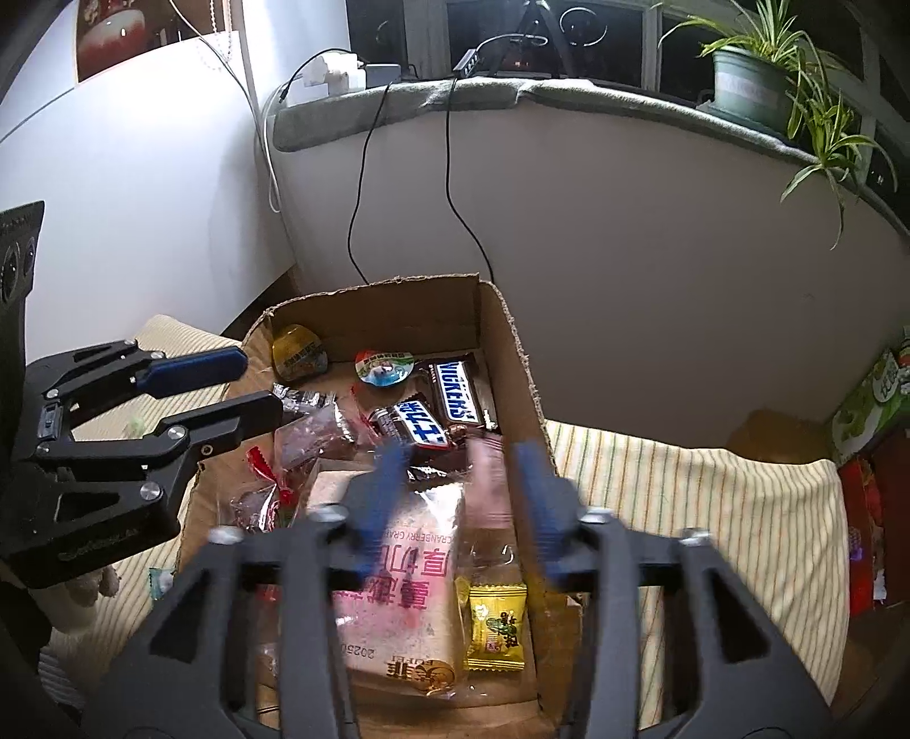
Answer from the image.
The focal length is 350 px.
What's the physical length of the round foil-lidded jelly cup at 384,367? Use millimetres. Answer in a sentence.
Tip to tip, the round foil-lidded jelly cup at 384,367 measures about 41 millimeters.
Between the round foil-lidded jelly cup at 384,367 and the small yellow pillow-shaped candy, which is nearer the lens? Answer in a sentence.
From the camera's viewpoint, the closer of the small yellow pillow-shaped candy and the round foil-lidded jelly cup at 384,367 is the small yellow pillow-shaped candy.
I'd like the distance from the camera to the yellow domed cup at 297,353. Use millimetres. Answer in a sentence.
The distance between the lens and the yellow domed cup at 297,353 is 241 millimeters.
